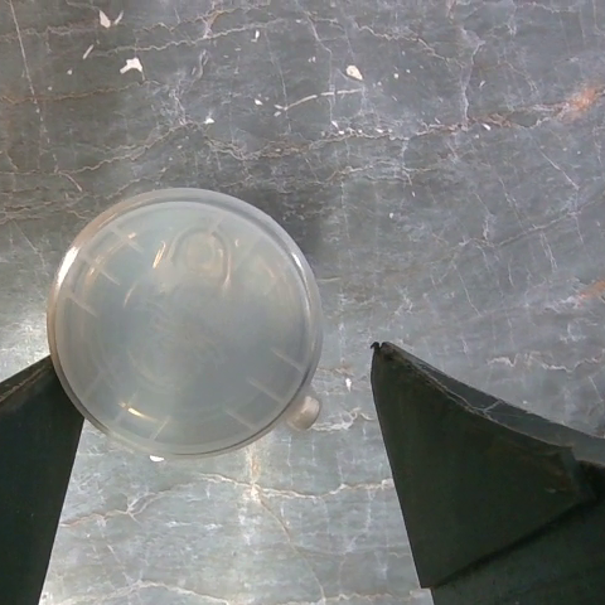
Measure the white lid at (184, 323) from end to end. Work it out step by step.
Actual size ≈ 6.7 cm
Endpoints: (48, 323), (320, 323)
Size in the image = 320 − 48 = 272 px
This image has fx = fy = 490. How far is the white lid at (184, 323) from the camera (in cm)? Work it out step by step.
Depth = focal length × actual size ÷ size in the image = 490 × 6.7 ÷ 272 = 12.1 cm
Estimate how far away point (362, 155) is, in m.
0.252
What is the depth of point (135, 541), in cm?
27.2
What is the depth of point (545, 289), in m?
0.264
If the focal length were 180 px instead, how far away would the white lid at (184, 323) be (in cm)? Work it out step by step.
Depth = focal length × actual size ÷ size in the image = 180 × 6.7 ÷ 272 = 4.4 cm
